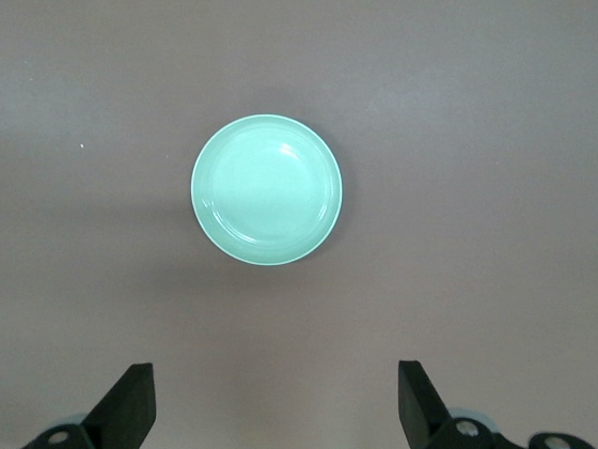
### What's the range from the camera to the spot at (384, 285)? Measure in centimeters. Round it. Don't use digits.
Fifty-eight centimetres.

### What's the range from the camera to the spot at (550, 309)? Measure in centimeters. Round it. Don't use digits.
Fifty-seven centimetres.

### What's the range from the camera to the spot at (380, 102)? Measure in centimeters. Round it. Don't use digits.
Fifty-three centimetres.

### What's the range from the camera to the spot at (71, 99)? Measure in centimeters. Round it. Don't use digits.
Fifty-five centimetres.

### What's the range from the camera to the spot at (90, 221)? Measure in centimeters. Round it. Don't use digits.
Fifty-eight centimetres.

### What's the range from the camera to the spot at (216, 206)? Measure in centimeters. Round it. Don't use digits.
Fifty-six centimetres.

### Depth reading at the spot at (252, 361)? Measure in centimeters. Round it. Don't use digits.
Sixty-one centimetres.

